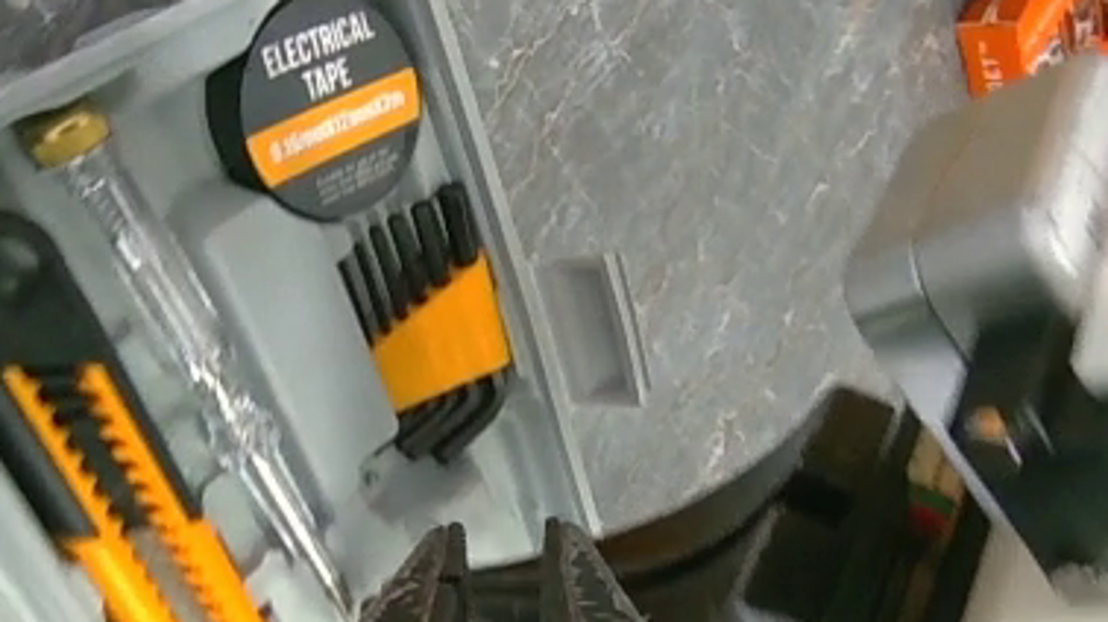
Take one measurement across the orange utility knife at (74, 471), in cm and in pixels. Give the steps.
True size ≈ 2.4 cm
Endpoints: (30, 500), (151, 423)
Apparent size = √((151 − 30)² + (500 − 423)²) = 143 px
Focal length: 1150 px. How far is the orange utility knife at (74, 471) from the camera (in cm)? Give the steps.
Distance = focal length × true size ÷ apparent size = 1150 × 2.4 ÷ 143 = 19.3 cm
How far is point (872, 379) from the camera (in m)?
0.45
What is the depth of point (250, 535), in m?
0.23
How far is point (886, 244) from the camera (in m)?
0.12
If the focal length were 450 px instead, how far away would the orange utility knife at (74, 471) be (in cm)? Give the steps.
Distance = focal length × true size ÷ apparent size = 450 × 2.4 ÷ 143 = 7.6 cm
